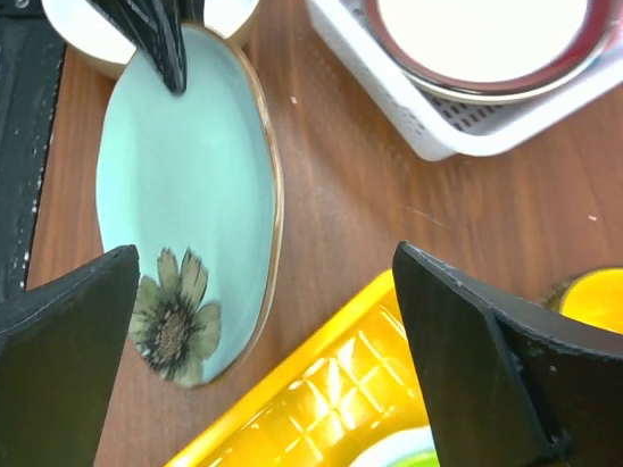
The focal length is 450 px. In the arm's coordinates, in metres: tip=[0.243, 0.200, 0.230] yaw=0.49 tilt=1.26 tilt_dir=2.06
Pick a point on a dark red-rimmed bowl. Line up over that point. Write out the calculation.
Dark red-rimmed bowl: at (589, 43)
Spot straight below the gripper: (263, 276)
Gap right in the picture ~ 0.254 m
Gap up in the picture ~ 0.204 m
Picture right, in the arm's axes = (cos(yaw), sin(yaw)) = (cos(0.49), sin(0.49)) = (0.882, 0.471)
Picture up, in the arm's axes = (-sin(yaw), cos(yaw)) = (-0.471, 0.882)
Move = gap right * picture right + gap up * picture up = 0.254 * (0.882, 0.471) + 0.204 * (-0.471, 0.882) = (0.128, 0.300) m
Target = tip + move = (0.243, 0.200) + (0.128, 0.300) = (0.371, 0.500) m
Length of the move = sqrt(0.128**2 + 0.300**2) = 0.326 m
Lined up before the move (within 0.02 m)? 0.326 >= 0.02, so no
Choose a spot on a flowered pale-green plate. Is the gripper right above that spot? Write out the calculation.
Flowered pale-green plate: at (189, 174)
Spot straight below the gripper: (263, 276)
Gap right in the picture ~ -0.043 m
Gap up in the picture ~ 0.070 m
Picture right, in the arm's axes = (cos(yaw), sin(yaw)) = (cos(0.49), sin(0.49)) = (0.882, 0.471)
Picture up, in the arm's axes = (-sin(yaw), cos(yaw)) = (-0.471, 0.882)
Move = gap right * picture right + gap up * picture up = -0.043 * (0.882, 0.471) + 0.070 * (-0.471, 0.882) = (-0.071, 0.041) m
Target = tip + move = (0.243, 0.200) + (-0.071, 0.041) = (0.172, 0.241) m
Length of the move = sqrt((-0.071)**2 + 0.041**2) = 0.082 m
Lined up (within 0.02 m)? 0.082 >= 0.02, so no
